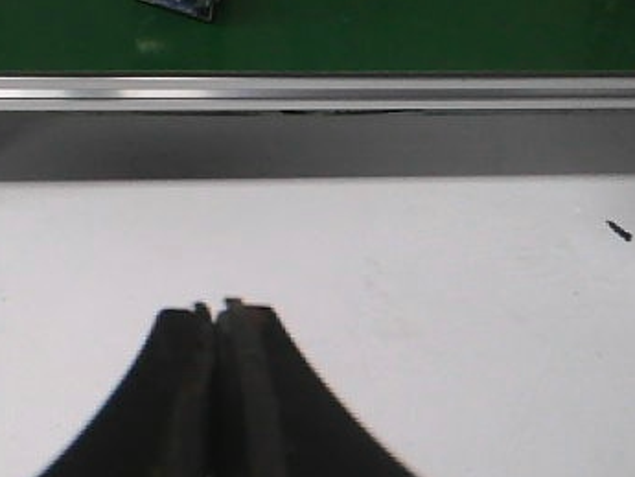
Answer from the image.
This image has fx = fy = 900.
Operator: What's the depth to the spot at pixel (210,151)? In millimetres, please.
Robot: 407 mm
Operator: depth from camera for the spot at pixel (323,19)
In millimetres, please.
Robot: 366 mm
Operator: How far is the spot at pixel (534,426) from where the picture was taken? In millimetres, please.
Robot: 369 mm
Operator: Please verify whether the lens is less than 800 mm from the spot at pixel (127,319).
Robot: Yep
